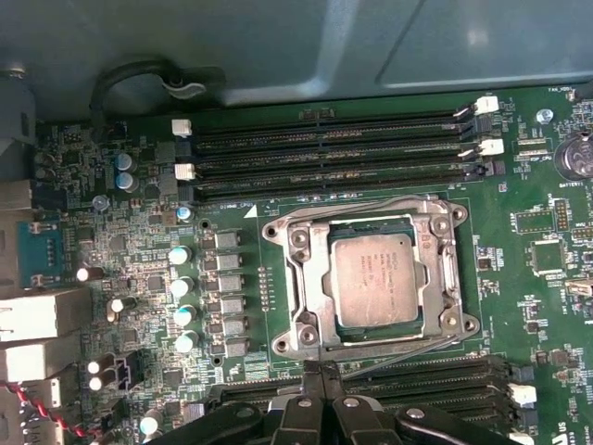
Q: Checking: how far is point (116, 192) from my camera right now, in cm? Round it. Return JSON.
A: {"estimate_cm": 18}
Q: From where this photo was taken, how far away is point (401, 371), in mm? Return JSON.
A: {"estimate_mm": 176}
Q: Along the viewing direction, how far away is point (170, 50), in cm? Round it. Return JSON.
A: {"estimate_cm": 14}
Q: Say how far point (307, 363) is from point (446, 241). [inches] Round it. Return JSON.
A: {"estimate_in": 3}
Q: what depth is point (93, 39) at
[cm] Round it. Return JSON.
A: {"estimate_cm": 12}
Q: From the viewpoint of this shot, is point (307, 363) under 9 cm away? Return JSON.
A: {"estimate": false}
